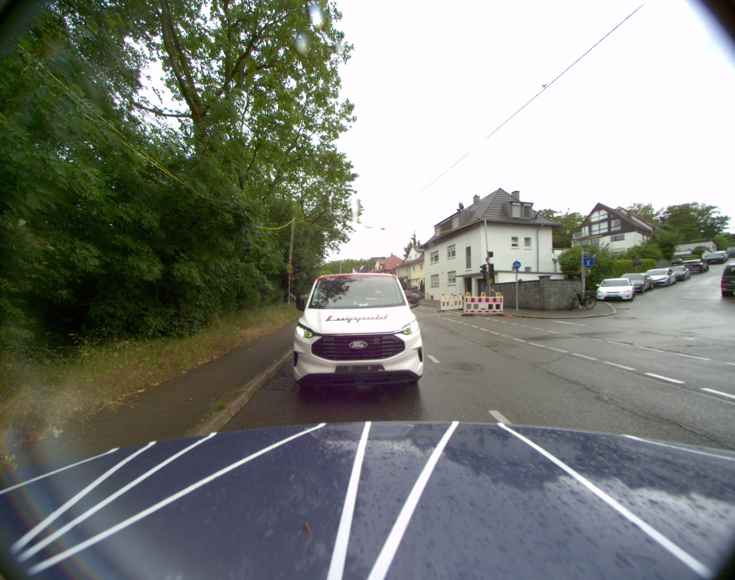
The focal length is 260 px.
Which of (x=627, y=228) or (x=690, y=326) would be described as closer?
(x=690, y=326)

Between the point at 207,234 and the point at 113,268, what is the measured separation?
1834 mm

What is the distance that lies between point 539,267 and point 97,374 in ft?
97.5

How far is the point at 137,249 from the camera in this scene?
4.98 meters

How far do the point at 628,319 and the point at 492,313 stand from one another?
18.1 ft

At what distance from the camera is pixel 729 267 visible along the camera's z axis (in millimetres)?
15664

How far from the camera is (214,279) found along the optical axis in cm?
577

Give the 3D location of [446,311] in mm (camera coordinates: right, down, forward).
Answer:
(5534, 1335, 18329)

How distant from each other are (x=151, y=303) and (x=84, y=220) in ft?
11.3

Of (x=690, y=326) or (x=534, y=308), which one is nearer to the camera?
(x=690, y=326)

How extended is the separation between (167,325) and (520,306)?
1753 centimetres

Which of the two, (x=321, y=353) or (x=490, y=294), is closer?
(x=321, y=353)

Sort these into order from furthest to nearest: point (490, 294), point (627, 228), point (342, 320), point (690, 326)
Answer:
point (627, 228)
point (490, 294)
point (690, 326)
point (342, 320)

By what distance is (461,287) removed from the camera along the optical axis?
89.0 ft

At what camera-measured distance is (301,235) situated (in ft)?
55.7

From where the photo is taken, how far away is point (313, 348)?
3.45 meters

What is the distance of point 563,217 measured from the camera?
2720 inches

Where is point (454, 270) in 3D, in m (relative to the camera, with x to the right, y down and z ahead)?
(9.41, -2.50, 28.56)

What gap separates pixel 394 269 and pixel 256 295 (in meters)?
62.0

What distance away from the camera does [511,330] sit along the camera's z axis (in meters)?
9.94

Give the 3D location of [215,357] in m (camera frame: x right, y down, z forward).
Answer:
(-3.55, 1.49, 5.97)

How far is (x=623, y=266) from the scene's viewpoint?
24.9 meters

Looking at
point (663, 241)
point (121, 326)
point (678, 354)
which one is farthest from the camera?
point (663, 241)
